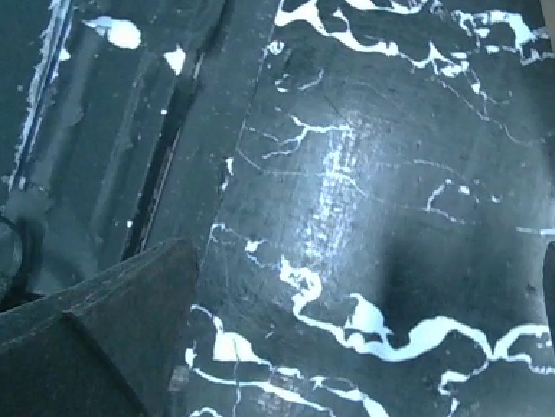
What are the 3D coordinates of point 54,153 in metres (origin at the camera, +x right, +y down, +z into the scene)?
(-0.103, -0.027, 0.320)

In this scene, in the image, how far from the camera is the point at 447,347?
0.853ft

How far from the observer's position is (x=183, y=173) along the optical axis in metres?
0.30

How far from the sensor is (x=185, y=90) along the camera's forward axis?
0.30m

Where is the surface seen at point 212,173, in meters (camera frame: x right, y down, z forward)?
(-0.028, -0.016, 0.297)

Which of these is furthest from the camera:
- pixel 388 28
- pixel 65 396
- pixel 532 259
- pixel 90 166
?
pixel 90 166

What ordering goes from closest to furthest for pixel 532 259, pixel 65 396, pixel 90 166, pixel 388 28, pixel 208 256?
pixel 65 396
pixel 532 259
pixel 388 28
pixel 208 256
pixel 90 166

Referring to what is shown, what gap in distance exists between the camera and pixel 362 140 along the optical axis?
0.895 feet

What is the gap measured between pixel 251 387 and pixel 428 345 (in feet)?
0.27

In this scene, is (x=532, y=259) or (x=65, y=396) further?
(x=532, y=259)

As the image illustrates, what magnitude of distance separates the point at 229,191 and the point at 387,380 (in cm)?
10.9

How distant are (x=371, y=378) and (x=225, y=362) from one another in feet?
0.22

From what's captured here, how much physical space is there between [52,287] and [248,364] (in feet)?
0.33

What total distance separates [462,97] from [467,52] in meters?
0.02

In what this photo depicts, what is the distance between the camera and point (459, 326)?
0.26m

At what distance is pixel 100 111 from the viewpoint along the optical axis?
0.31 meters

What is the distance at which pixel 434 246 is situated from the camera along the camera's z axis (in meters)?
0.26

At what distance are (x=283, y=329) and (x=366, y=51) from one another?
0.421ft

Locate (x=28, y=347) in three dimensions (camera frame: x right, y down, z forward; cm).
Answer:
(-3.3, 1.8, 9.2)

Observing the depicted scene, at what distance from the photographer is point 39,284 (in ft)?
1.05

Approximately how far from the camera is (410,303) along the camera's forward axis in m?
0.27

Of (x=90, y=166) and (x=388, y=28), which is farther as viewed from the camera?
(x=90, y=166)
